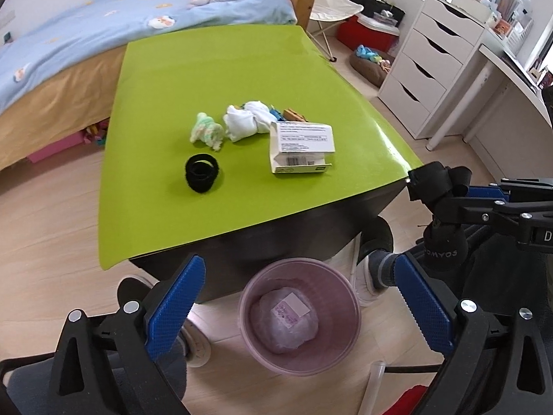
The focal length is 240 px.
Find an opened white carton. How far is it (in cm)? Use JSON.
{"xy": [302, 147], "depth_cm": 25.2}
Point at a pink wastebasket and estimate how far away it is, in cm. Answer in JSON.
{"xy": [300, 320], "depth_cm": 50.1}
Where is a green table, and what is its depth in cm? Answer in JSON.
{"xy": [221, 59], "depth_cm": 39.9}
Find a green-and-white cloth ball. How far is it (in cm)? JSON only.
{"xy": [206, 132], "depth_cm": 25.0}
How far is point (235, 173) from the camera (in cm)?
26.0
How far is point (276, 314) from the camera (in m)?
0.502
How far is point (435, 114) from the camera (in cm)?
93.5
